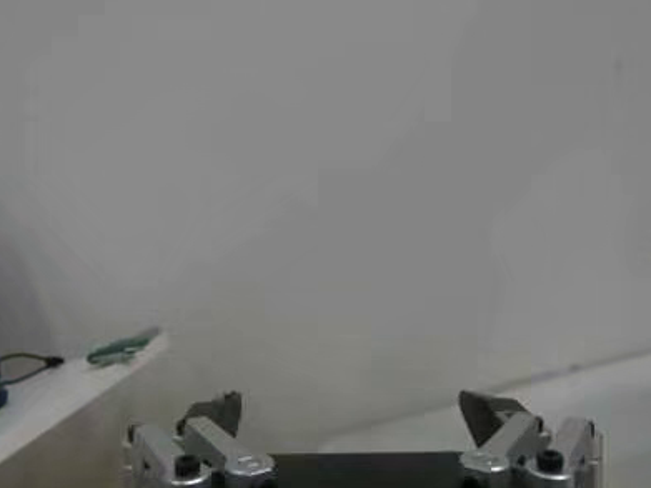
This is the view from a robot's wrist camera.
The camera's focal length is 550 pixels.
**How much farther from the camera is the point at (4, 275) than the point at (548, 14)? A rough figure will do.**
About 169 millimetres

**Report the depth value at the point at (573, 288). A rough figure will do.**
About 646 millimetres

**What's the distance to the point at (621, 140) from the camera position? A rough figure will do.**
About 617 millimetres

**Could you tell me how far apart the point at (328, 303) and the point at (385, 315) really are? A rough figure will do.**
About 74 millimetres

